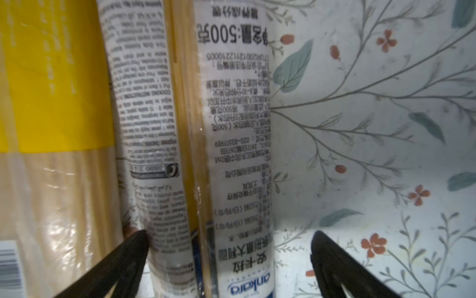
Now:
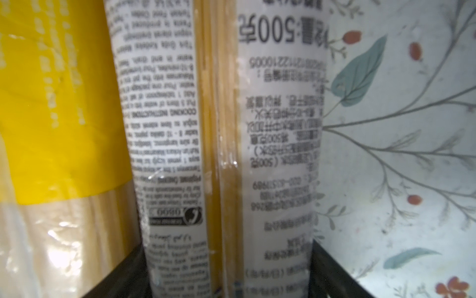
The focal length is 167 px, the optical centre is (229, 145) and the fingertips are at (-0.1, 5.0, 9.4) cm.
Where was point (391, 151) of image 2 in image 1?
[321, 129]
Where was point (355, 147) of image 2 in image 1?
[293, 125]
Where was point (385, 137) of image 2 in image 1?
[316, 118]
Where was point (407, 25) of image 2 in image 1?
[327, 32]
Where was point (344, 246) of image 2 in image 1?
[287, 207]
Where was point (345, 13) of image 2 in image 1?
[281, 21]
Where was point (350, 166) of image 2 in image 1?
[290, 140]
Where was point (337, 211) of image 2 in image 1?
[280, 178]
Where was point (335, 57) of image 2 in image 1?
[275, 54]
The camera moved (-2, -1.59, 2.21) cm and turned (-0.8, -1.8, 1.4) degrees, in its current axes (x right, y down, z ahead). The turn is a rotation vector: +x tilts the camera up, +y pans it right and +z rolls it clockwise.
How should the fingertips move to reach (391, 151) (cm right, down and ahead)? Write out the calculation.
Same point in image 1: (321, 129)
Lens distortion: small
Corrected for the turn = (321, 129) rotated by (0.8, 1.8, -1.4) degrees = (328, 124)
Shift in x = 328 − 391 = -63 px
Pixels from centre = 328 − 229 = 99 px
Depth = (focal length × move right − pixels from centre × move ahead) / shift = (167 × (-2) − 99 × 2.21) / (-63) = (-334 − 218.79) / (-63) = -552.79 / (-63) = 8.8 cm
Right of the camera = (x − centre x) × depth / focal length = (391 − 229) × 8.8 / 167 = 8.5 cm
Down from the camera = (y − centre y) × depth / focal length = (151 − 145) × 8.8 / 167 = 0.3 cm
Offset = (right, down, depth) − fingertips = (8.5, 0.3, 8.8) − (-0.1, 5.0, 9.4) = (8.6, -4.7, -0.6) cm
If I closed now, would that point be between the fingertips? no
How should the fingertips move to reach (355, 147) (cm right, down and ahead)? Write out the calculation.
Same point in image 1: (293, 125)
Lens distortion: small
Corrected for the turn = (293, 125) rotated by (0.8, 1.8, -1.4) degrees = (299, 121)
Shift in x = 299 − 355 = -56 px
Pixels from centre = 299 − 229 = 70 px
Depth = (focal length × move right − pixels from centre × move ahead) / shift = (167 × (-2) − 70 × 2.21) / (-56) = (-334 − 154.7) / (-56) = -488.7 / (-56) = 8.7 cm
Right of the camera = (x − centre x) × depth / focal length = (355 − 229) × 8.7 / 167 = 6.6 cm
Down from the camera = (y − centre y) × depth / focal length = (147 − 145) × 8.7 / 167 = 0.1 cm
Offset = (right, down, depth) − fingertips = (6.6, 0.1, 8.7) − (-0.1, 5.0, 9.4) = (6.7, -4.9, -0.7) cm
If I closed now, would that point be between the fingertips? no
